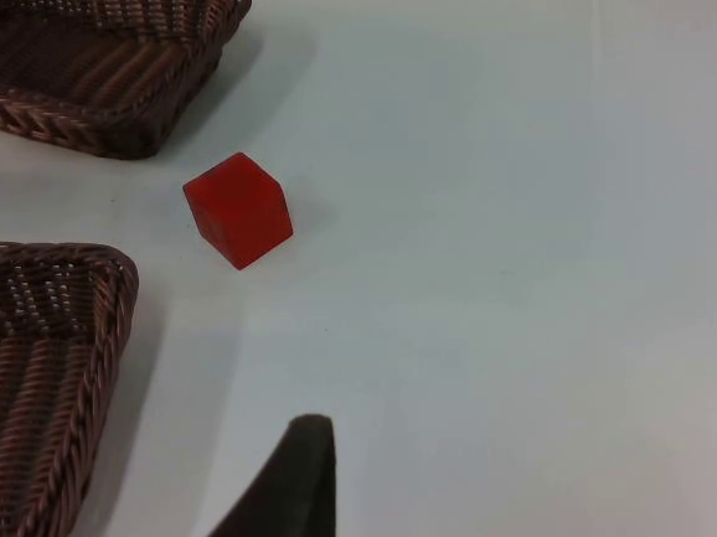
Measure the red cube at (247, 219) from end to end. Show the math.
Physical span: about 6.6 cm
Edge pixels: (213, 168), (268, 251)
Span in pixels = sqrt((268 - 213)^2 + (251 - 168)^2) = 100 px
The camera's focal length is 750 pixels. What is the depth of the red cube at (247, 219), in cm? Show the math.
Depth = focal length * physical span / span in pixels = 750 * 6.6 / 100 = 49.5 cm
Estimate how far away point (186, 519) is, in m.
0.401
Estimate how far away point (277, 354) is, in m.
0.463
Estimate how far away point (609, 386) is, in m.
0.431
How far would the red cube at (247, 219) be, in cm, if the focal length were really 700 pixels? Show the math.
Depth = focal length * physical span / span in pixels = 700 * 6.6 / 100 = 46.2 cm
